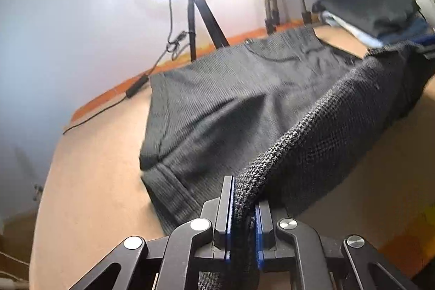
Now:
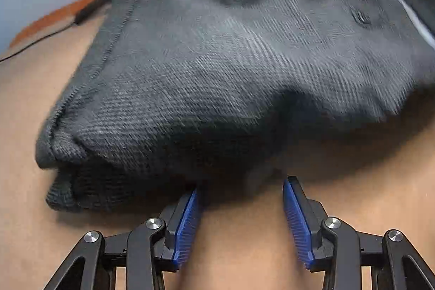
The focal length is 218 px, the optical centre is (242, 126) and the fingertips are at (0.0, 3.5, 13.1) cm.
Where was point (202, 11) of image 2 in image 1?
[208, 82]
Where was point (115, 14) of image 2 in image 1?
[158, 90]
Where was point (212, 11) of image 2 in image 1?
[214, 81]
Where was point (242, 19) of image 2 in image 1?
[233, 80]
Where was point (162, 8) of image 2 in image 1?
[185, 85]
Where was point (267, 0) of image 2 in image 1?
[243, 66]
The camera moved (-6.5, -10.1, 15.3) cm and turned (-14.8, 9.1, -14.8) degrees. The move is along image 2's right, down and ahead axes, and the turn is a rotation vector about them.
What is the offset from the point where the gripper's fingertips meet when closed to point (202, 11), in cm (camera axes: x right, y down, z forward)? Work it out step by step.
Match in image 1: (208, 82)
Lens distortion: too large to triangulate
Depth by eye: about 19.2 cm
Right of the camera: about -4.0 cm
Down from the camera: about -11.4 cm
From the fingertips = (right, down, depth) - fingertips = (-4.0, -11.4, 19.2) - (0.0, 3.5, 13.1) = (-4.0, -14.9, 6.1) cm
Between the fingers? no
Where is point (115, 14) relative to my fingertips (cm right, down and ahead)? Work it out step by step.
Match in image 1: (158, 90)
Lens distortion: too large to triangulate
Depth by eye: about 17.2 cm
Right of the camera: about -12.9 cm
Down from the camera: about -11.4 cm
From the fingertips = (right, down, depth) - fingertips = (-12.9, -11.4, 17.2) - (0.0, 3.5, 13.1) = (-12.9, -14.9, 4.1) cm
Between the fingers? no
